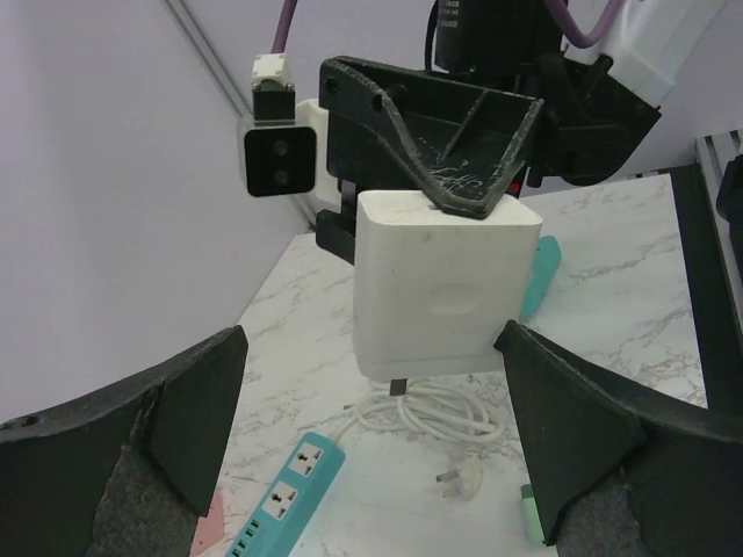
The white plug block at 444,284 is roughly 5.5 cm across.
The camera's distance to the white plug block at 444,284 comes out to 13.8 cm.
